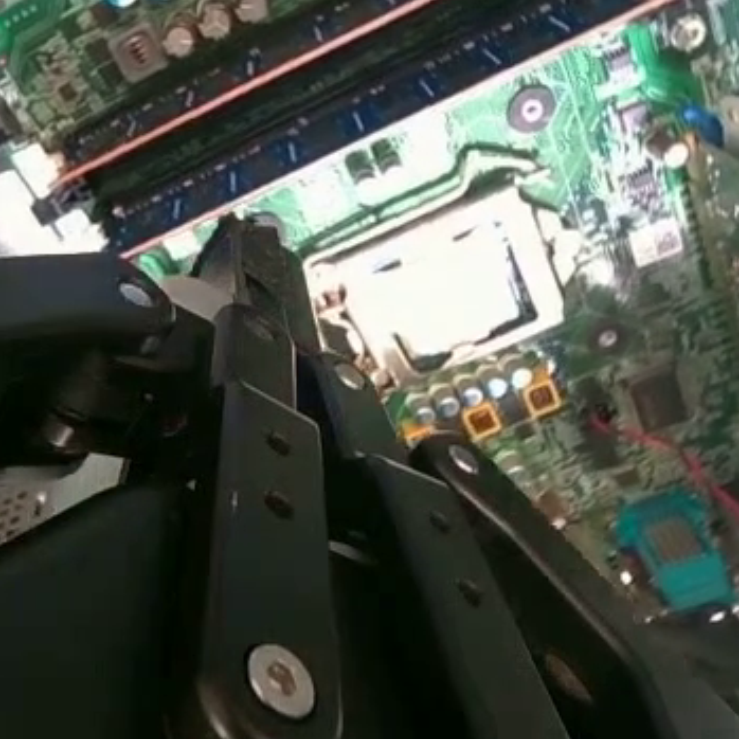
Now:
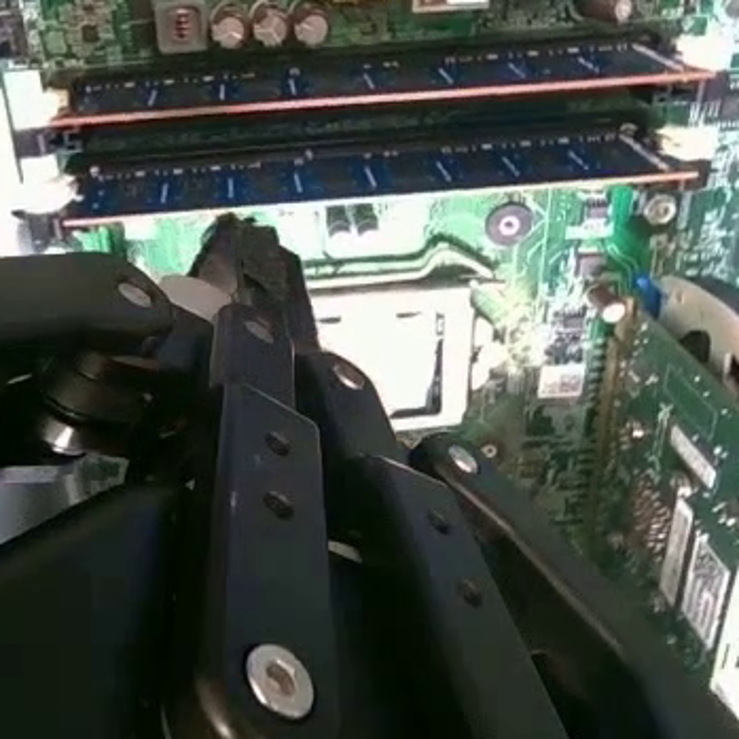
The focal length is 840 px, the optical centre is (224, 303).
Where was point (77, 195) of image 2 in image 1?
[105, 239]
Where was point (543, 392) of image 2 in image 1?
[641, 260]
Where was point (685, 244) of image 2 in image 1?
[732, 57]
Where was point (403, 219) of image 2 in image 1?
[422, 144]
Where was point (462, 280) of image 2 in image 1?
[507, 181]
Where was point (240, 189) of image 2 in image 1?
[241, 179]
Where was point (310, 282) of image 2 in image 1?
[354, 240]
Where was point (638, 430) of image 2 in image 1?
out of view
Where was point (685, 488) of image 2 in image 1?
out of view
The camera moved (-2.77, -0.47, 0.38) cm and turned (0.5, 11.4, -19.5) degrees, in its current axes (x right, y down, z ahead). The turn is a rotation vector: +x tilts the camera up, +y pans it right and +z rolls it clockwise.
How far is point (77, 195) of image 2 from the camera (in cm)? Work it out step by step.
In image 1: (105, 239)
Lens distortion: small
With the camera's turn undone = (105, 239) rotated by (-0.5, -11.4, 19.5) degrees = (-40, 177)
Shift in x = -40 − 77 = -117 px
Pixels from centre = -40 − 224 = -264 px
Depth = (focal length × move right − pixels from centre × move ahead) / shift = (840 × (-2.77) − (-264) × 0.38) / (-117) = (-2326.8 − (-100.32)) / (-117) = -2226.48 / (-117) = 19.0 cm
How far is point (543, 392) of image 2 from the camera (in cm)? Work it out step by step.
In image 1: (641, 260)
Lens distortion: small
With the camera's turn undone = (641, 260) rotated by (-0.5, -11.4, 19.5) degrees = (442, 375)
Shift in x = 442 − 543 = -101 px
Pixels from centre = 442 − 224 = 218 px
Depth = (focal length × move right − pixels from centre × move ahead) / shift = (840 × (-2.77) − 218 × 0.38) / (-101) = (-2326.8 − 82.84) / (-101) = -2409.64 / (-101) = 23.9 cm
